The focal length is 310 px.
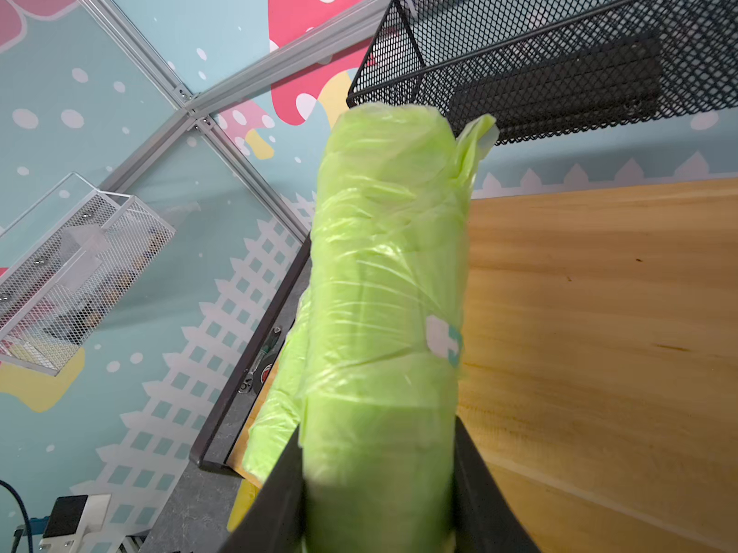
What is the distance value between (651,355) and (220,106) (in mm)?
727

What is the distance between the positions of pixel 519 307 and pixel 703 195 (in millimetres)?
99

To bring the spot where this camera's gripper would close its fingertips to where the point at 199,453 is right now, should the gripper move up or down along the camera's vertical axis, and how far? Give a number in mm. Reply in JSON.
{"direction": "down", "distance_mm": 47}

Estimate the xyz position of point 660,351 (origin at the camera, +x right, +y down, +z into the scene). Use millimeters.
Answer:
(120, 29, 125)

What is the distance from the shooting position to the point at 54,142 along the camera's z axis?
52.1 centimetres

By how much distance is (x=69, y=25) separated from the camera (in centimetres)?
52.0

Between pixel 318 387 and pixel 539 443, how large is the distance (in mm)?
106

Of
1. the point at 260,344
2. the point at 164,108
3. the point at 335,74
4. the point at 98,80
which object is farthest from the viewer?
the point at 164,108

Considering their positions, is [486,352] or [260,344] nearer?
[486,352]

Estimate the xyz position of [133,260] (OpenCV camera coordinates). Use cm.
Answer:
(-37.5, -2.5, 50.0)

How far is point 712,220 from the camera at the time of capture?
139mm

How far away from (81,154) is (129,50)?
0.206 meters

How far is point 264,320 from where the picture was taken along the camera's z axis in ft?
0.734

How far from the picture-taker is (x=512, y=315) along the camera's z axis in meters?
0.161

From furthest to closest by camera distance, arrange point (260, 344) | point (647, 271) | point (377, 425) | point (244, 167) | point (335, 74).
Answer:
point (244, 167), point (335, 74), point (260, 344), point (647, 271), point (377, 425)

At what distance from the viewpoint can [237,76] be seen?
0.543 meters

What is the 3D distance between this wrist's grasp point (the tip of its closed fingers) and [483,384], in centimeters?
7.6

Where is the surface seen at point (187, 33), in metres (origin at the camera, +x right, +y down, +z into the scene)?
(-0.318, -0.398, 0.538)

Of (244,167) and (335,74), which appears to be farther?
(244,167)

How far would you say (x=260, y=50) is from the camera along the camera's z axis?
0.502 meters

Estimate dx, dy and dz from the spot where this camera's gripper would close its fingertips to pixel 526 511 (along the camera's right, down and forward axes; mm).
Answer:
(58, 36, 24)

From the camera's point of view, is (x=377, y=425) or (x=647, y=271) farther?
(x=647, y=271)

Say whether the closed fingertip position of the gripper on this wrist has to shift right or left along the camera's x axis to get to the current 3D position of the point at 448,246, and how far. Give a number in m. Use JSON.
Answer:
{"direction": "right", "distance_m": 0.020}

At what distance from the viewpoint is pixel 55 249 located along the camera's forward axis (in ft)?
1.668

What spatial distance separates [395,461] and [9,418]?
743 mm

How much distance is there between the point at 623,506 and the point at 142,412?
0.800 metres

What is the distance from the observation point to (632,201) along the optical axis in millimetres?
161
